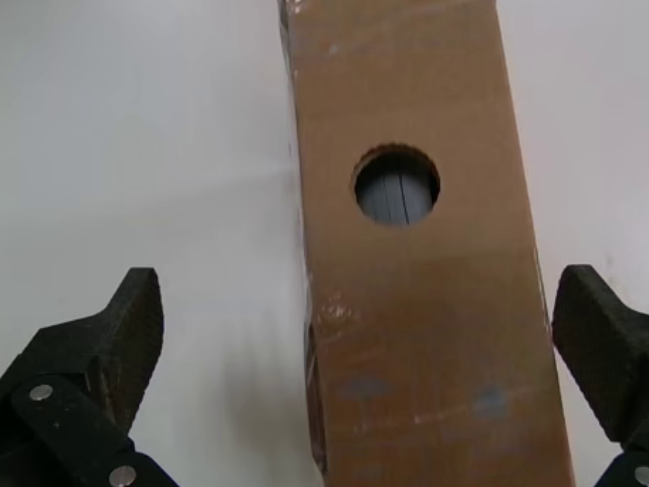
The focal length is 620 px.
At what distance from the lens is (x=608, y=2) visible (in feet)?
1.337

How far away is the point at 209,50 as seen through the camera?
1.319ft

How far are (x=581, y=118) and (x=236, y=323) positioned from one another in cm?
25.1

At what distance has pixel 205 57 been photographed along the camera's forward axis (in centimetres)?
40.1

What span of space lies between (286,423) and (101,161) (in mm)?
198

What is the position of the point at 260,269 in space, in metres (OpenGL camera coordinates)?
(-0.038, -0.016, -0.373)

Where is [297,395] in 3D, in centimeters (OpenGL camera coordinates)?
(-1.6, -8.8, -35.6)

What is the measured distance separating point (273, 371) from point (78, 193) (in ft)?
0.539

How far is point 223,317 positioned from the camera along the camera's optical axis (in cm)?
36.9

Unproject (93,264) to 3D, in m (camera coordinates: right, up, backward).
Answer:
(-0.141, -0.013, -0.375)

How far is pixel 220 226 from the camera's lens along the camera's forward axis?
37.9 centimetres

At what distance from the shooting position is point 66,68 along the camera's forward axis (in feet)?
1.321

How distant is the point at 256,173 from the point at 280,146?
23 mm

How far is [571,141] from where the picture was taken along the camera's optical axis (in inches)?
15.41

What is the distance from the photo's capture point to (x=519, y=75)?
0.400 meters

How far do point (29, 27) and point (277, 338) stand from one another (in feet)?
0.870

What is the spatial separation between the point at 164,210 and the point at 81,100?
9.4cm

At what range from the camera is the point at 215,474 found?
1.142ft
